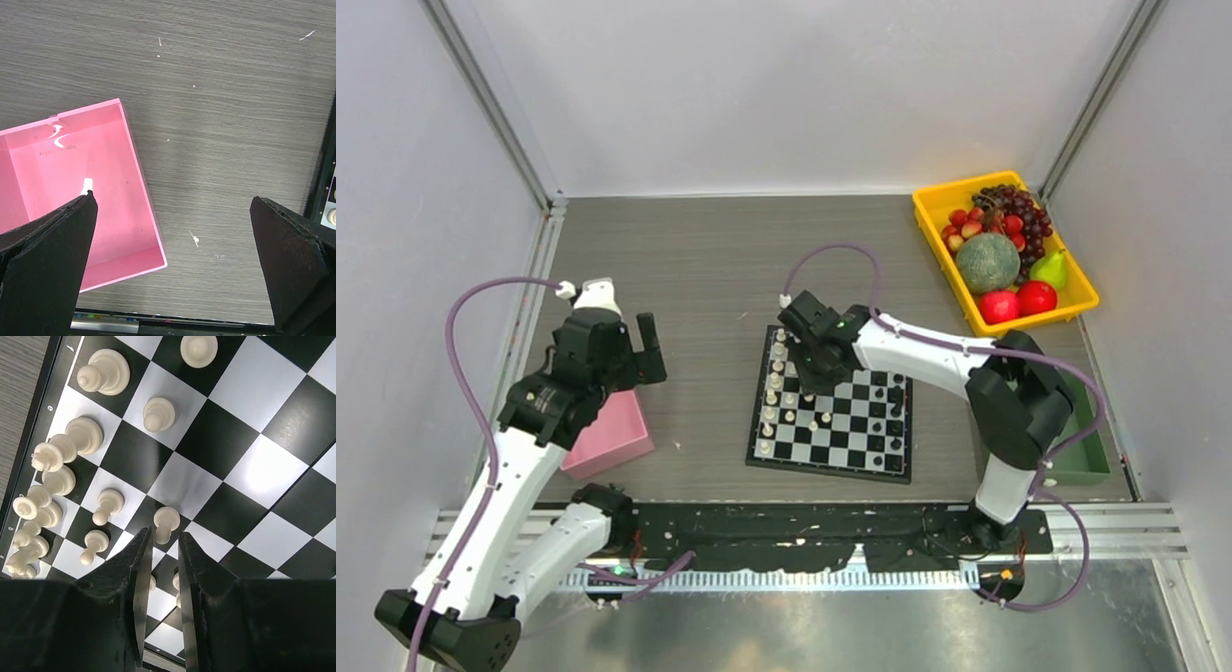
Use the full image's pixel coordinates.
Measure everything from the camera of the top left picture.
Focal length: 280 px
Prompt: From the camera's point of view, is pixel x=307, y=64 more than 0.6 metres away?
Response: no

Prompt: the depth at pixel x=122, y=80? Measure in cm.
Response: 33.1 centimetres

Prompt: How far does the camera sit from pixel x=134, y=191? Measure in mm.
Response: 331 millimetres

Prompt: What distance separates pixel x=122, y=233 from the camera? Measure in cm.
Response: 33.2 centimetres

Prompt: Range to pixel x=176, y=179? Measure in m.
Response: 0.334 metres

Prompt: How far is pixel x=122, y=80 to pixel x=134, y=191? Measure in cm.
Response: 13.2 centimetres

